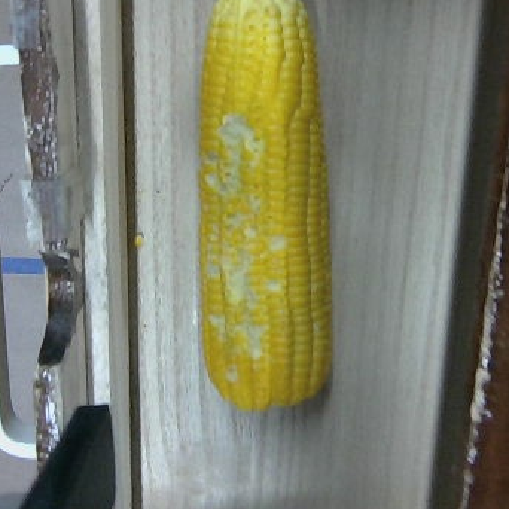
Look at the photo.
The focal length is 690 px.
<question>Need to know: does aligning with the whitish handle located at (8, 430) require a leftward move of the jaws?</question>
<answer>Yes</answer>
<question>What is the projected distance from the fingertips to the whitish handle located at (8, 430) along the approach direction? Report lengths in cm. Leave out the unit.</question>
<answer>11.3</answer>
